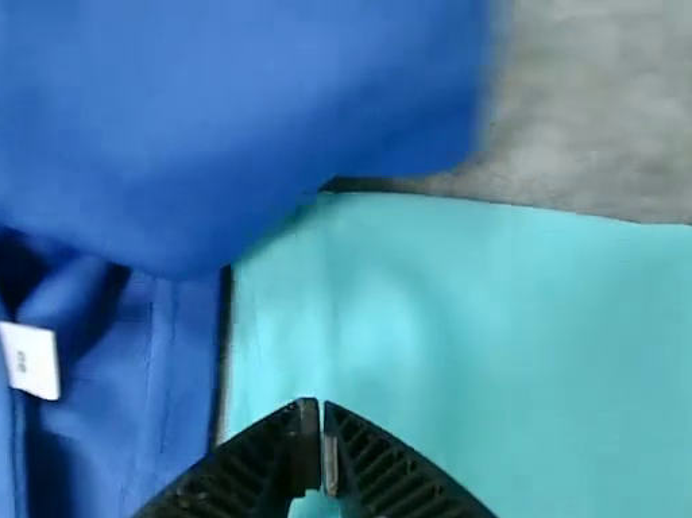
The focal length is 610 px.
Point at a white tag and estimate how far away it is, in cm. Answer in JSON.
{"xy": [27, 359], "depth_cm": 12.2}
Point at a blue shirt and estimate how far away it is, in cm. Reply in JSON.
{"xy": [200, 122], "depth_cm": 9.5}
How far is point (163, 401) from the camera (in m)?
0.14
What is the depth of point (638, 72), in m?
0.15
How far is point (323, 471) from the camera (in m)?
0.12
